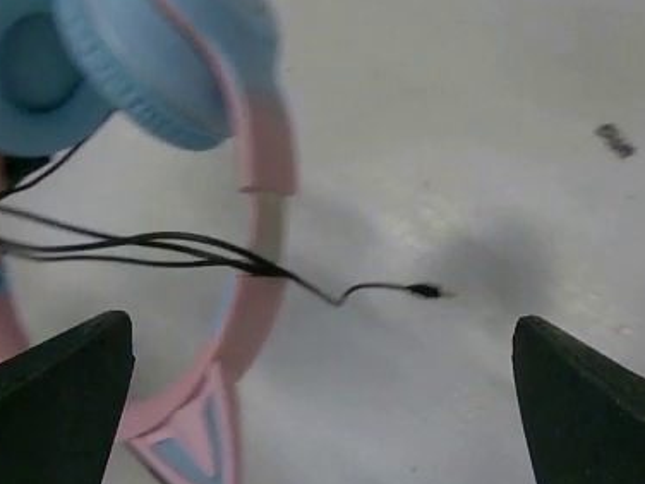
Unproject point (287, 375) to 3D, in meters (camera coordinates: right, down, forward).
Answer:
(-0.026, 0.100, 0.509)

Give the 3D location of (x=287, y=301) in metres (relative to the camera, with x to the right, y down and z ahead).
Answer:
(-0.027, 0.046, 0.524)

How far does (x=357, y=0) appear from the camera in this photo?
0.554 m

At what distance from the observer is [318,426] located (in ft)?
1.598

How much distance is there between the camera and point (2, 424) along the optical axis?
0.095 meters

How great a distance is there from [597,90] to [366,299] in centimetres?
21.4

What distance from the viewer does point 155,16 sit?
0.225m

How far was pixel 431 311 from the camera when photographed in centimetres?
46.4

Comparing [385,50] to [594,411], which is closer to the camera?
[594,411]

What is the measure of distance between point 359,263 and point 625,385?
1.321 feet

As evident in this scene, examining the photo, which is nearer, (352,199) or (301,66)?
(352,199)

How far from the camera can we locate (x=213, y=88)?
235mm

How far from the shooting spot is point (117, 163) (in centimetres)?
65.5

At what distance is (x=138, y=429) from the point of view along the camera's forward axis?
0.243m

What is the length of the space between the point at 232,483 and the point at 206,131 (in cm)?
12.3

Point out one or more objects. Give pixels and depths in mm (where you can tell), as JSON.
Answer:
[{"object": "cups", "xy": [108, 31], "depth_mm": 225}, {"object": "cable", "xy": [177, 246]}]

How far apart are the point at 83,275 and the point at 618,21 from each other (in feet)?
1.651

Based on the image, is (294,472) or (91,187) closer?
(294,472)
